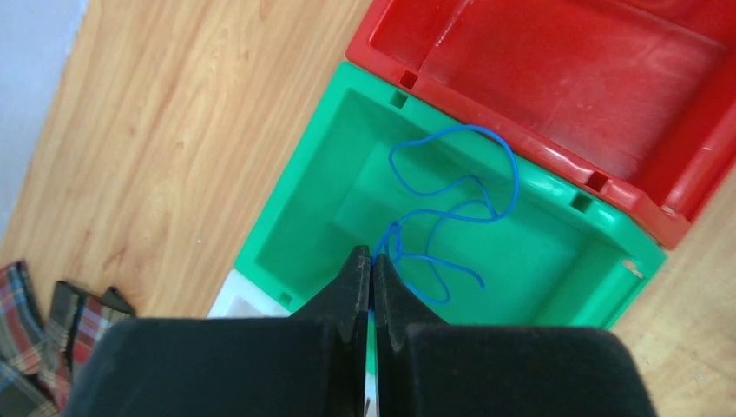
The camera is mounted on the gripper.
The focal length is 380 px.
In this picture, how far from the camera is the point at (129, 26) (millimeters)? 311 mm
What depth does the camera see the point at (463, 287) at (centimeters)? 23.9 cm
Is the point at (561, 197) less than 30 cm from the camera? yes
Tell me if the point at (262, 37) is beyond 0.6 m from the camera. no
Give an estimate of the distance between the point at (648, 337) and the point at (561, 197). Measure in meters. 0.128 m
